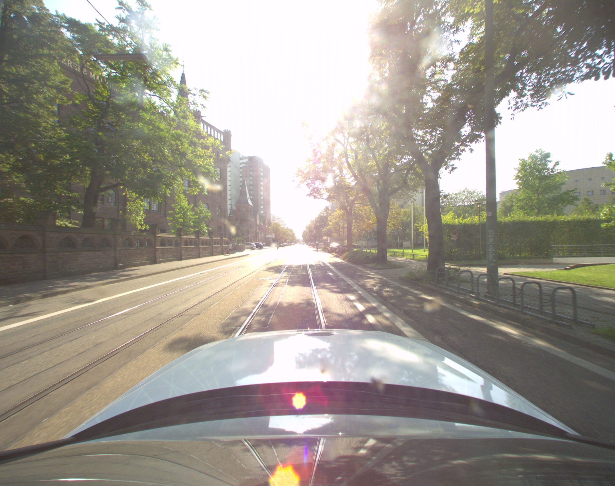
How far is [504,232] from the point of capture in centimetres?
1741

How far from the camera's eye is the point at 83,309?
558 cm

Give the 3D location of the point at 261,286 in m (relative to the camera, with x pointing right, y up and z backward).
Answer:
(-1.79, -1.59, -8.18)

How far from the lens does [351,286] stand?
8.24 meters

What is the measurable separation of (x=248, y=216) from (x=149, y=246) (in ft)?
156

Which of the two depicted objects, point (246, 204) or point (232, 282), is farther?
point (246, 204)

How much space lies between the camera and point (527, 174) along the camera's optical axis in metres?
24.7

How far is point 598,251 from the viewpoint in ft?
58.5

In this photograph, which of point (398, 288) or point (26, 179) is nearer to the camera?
point (398, 288)

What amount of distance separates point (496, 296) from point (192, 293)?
27.5ft

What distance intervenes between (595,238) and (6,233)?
111ft

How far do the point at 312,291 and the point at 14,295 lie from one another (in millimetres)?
9124

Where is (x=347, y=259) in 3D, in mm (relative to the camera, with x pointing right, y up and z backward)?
(3390, -1695, -22042)

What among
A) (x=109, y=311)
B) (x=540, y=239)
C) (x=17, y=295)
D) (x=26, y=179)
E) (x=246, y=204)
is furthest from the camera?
(x=246, y=204)

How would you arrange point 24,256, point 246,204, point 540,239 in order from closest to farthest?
point 24,256 < point 540,239 < point 246,204

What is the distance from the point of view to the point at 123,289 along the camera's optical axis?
830 centimetres

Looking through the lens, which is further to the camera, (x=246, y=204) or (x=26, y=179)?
(x=246, y=204)

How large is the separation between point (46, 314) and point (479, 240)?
22.4 meters

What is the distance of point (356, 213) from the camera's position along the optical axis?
24.5 meters

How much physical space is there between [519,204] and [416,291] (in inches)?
1104

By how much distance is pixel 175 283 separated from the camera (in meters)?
9.22

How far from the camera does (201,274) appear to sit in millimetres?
11855

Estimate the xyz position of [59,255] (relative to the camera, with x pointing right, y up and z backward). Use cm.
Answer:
(-1107, -62, -1010)
